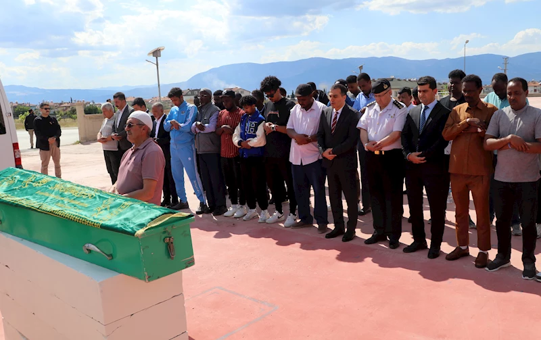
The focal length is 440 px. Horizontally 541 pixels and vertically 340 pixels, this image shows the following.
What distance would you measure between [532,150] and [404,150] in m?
1.37

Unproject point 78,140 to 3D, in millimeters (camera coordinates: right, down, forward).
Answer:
(-9784, -1519, 22625)

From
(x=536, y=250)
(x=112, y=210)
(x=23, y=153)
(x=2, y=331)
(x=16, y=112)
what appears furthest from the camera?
(x=16, y=112)

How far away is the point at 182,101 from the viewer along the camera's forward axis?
7777 mm

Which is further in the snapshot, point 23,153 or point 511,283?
point 23,153

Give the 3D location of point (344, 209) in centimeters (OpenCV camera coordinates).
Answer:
(127, 67, 760)

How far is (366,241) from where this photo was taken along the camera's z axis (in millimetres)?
5738

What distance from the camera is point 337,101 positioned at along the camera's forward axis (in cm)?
582

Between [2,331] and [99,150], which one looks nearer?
[2,331]

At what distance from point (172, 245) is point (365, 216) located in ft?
16.4

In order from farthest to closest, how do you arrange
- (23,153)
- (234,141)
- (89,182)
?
(23,153)
(89,182)
(234,141)

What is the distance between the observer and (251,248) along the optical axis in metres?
5.88

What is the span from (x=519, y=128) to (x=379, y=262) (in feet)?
6.69

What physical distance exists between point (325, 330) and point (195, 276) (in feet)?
6.10

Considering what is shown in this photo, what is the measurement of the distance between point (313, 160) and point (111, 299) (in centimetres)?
415

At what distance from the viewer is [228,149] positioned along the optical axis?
7324mm

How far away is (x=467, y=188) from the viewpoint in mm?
4895

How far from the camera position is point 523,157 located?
14.2 feet

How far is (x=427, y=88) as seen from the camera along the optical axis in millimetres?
5023

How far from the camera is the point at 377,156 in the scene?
5.51 metres

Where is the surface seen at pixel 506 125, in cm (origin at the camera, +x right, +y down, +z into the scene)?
(234, -44, 439)

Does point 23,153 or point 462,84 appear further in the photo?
point 23,153

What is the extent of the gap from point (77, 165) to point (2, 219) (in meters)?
10.9
